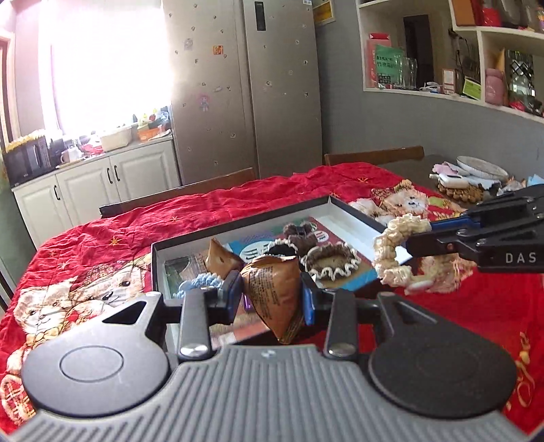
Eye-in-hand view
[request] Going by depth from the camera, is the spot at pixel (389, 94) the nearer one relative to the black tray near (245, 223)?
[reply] no
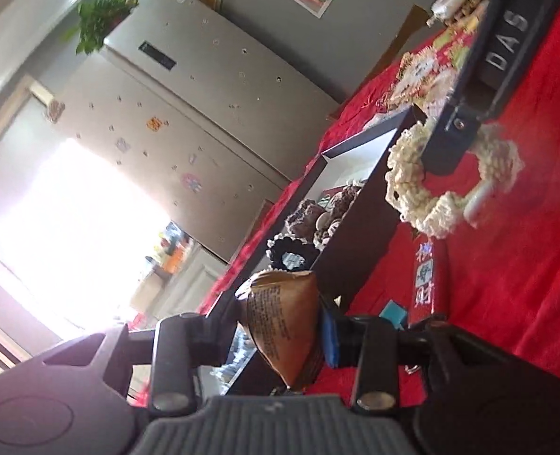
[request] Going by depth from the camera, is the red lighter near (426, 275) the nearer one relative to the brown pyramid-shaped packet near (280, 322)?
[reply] no
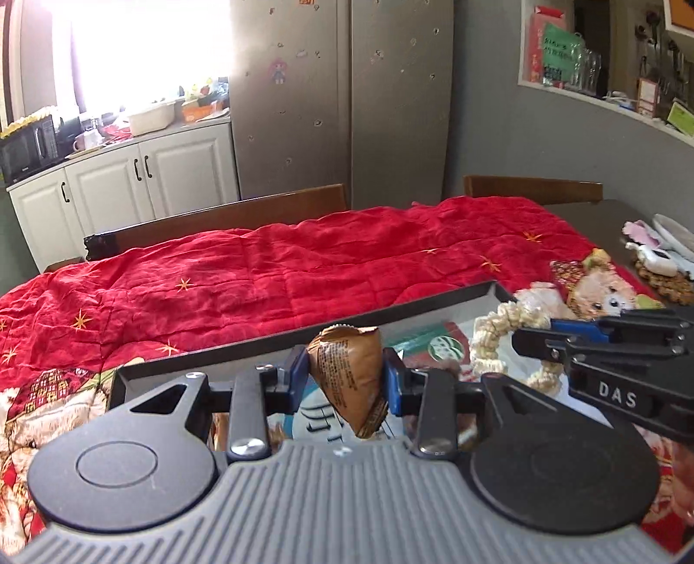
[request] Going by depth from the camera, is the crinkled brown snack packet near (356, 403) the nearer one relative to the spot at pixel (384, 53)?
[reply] yes
